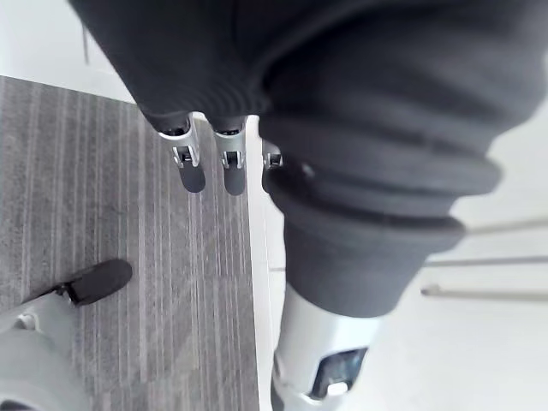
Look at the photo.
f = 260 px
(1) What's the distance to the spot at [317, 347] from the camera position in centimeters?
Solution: About 6.7 cm from the camera.
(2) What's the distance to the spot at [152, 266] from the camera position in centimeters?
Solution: About 57.9 cm from the camera.
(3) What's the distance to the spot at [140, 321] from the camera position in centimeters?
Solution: About 55.0 cm from the camera.
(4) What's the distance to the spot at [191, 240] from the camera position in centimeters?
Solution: About 62.4 cm from the camera.
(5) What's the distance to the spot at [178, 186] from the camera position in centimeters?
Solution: About 62.3 cm from the camera.
